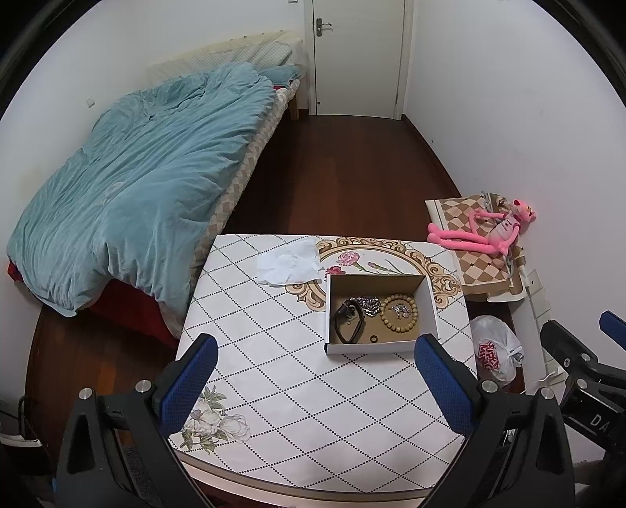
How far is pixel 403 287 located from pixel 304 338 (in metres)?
0.20

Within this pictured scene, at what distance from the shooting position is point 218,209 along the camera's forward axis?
0.62 m

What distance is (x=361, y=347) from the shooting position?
0.34 meters

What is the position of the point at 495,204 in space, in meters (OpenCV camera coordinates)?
(0.798, -0.267, 0.814)

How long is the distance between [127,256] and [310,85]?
223.5 cm

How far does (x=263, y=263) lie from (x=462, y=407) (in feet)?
1.52

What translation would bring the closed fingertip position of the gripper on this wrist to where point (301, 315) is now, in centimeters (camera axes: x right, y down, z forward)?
(-2.4, 5.7, 30.6)

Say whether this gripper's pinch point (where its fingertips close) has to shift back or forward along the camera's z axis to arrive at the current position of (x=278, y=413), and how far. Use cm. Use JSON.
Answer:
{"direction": "forward", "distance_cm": 20.3}

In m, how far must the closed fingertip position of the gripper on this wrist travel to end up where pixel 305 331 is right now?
0.30

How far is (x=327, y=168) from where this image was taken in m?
1.48

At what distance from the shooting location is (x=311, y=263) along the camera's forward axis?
1.617 ft

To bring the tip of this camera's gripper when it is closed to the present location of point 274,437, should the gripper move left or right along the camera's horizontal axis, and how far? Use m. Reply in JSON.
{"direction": "left", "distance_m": 0.064}

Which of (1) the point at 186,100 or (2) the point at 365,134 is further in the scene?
(2) the point at 365,134

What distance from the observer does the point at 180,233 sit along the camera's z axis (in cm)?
43.8

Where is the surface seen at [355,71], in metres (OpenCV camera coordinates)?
(0.380, -1.783, 1.653)

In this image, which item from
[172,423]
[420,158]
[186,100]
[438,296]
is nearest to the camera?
[172,423]

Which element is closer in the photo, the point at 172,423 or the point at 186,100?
the point at 172,423

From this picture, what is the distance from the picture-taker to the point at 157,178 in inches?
17.75

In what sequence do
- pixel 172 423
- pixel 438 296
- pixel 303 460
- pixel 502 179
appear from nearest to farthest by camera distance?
pixel 172 423
pixel 303 460
pixel 438 296
pixel 502 179

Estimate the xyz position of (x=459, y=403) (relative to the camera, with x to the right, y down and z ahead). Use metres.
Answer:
(0.054, 0.051, 0.066)

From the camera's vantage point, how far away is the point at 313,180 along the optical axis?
1.40 m

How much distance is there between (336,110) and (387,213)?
1.52 metres

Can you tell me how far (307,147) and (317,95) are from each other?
2.584 ft

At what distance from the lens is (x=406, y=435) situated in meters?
0.30

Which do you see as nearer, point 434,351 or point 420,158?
point 434,351

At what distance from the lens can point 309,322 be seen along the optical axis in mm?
428

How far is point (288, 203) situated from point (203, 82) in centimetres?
121.7
